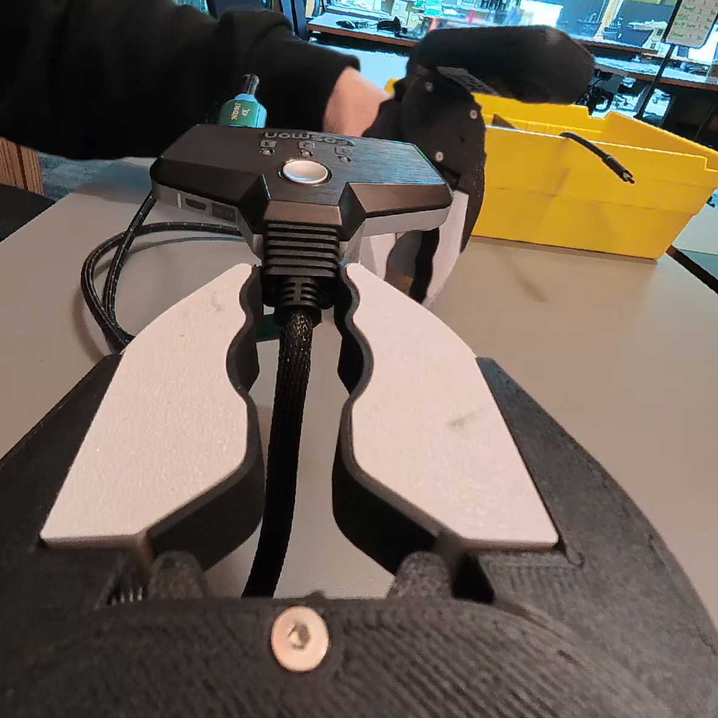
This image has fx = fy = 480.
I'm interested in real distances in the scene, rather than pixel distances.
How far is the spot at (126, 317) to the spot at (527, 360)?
around 24.9 cm
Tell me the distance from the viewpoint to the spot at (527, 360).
around 32.4 cm
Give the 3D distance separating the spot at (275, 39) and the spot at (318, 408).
around 26.7 cm
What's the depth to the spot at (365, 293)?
around 11.3 cm
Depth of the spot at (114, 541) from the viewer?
around 6.2 cm
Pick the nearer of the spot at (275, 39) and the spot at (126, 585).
the spot at (126, 585)
